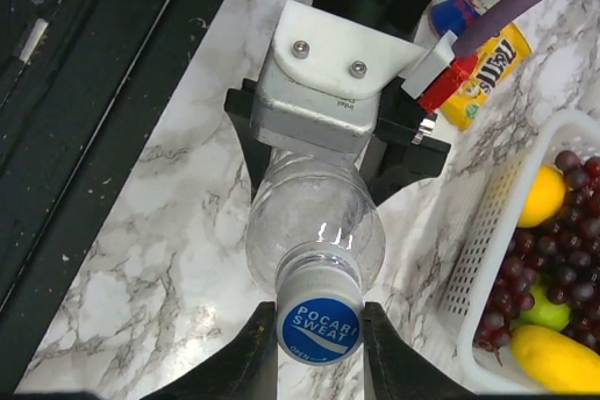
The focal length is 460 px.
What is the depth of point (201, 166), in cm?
39.8
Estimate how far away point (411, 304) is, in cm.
48.6
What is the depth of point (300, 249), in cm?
15.8
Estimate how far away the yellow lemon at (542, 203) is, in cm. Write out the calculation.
Actual size ≈ 5.9 cm
Opposite edges: (534, 226), (556, 170)
Size in pixels = √((556 − 534)² + (226 − 170)²) = 60 px
Depth = focal length × actual size ÷ size in pixels = 460 × 5.9 ÷ 60 = 45.2 cm
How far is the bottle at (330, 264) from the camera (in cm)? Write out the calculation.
Actual size ≈ 5.1 cm
Opposite edges: (247, 248), (377, 273)
Size in pixels = √((377 − 247)² + (273 − 248)²) = 132 px
Depth = focal length × actual size ÷ size in pixels = 460 × 5.1 ÷ 132 = 17.8 cm
